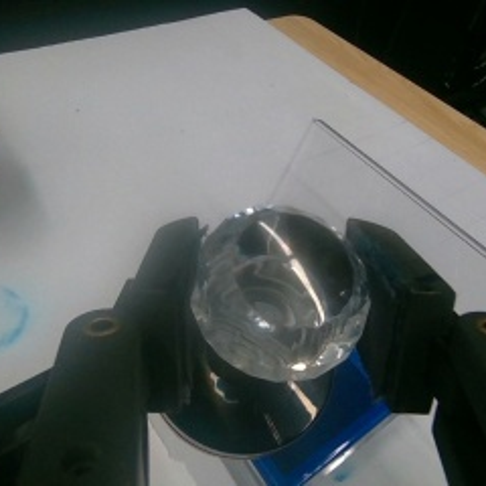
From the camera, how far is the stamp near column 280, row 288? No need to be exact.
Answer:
Around 9 cm
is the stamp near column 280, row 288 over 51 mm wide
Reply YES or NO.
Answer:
NO
